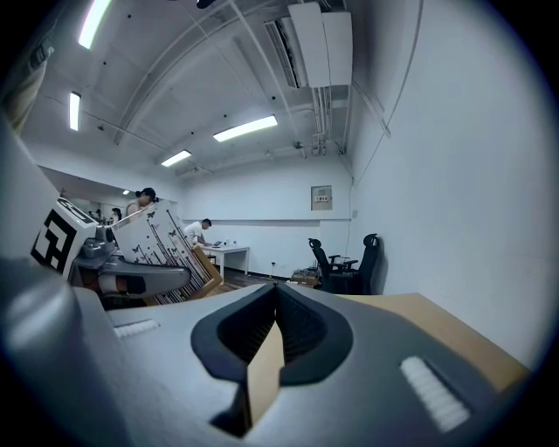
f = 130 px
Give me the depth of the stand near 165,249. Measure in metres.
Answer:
around 0.14 metres
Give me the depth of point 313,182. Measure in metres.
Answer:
around 2.74 metres
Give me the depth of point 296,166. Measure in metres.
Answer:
around 2.90 metres
